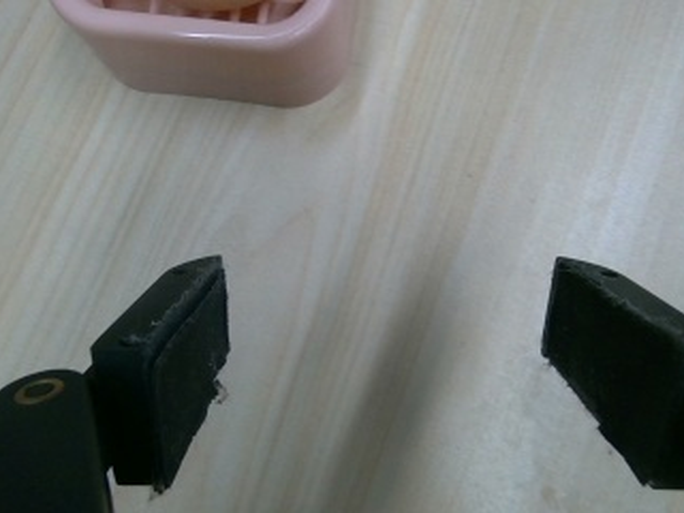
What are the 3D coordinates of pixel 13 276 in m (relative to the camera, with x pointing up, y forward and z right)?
(-0.007, 0.151, -0.108)

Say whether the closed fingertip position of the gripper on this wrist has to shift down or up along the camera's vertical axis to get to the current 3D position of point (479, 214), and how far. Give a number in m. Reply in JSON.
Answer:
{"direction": "up", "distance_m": 0.020}

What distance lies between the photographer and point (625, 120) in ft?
0.489

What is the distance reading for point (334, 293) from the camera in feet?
0.478

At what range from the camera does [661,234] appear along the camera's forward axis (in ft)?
0.471

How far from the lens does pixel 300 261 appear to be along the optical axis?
5.81 inches

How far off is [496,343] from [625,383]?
66 mm

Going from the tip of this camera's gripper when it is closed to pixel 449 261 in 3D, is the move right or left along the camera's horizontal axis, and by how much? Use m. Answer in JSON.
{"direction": "right", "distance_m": 0.023}

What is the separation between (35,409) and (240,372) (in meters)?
0.085

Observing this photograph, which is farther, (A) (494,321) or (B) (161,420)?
(A) (494,321)

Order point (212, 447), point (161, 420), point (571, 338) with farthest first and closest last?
1. point (212, 447)
2. point (571, 338)
3. point (161, 420)

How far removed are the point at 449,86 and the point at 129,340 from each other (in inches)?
5.09

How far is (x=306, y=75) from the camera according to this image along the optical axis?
13.9cm

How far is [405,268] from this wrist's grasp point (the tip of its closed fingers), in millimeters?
35

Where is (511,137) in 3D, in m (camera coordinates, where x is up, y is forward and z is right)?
(0.039, 0.150, 0.055)

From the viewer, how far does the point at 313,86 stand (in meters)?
0.146

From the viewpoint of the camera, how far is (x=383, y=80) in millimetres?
155

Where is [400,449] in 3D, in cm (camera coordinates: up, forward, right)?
(-5.8, 13.9, 1.8)

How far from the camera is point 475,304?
14.3 centimetres

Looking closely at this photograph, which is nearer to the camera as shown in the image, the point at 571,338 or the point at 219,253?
the point at 571,338

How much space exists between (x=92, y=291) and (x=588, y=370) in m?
0.142

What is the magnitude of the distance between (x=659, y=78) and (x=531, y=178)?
5.5 centimetres

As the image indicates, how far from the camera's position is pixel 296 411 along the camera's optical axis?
0.141 meters

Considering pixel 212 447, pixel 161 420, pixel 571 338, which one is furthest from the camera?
pixel 212 447

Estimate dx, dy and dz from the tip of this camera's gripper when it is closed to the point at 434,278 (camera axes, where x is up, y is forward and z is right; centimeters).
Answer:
(-0.1, 3.3, 1.8)

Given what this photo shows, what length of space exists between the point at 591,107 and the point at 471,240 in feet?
0.196

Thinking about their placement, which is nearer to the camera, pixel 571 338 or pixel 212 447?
pixel 571 338
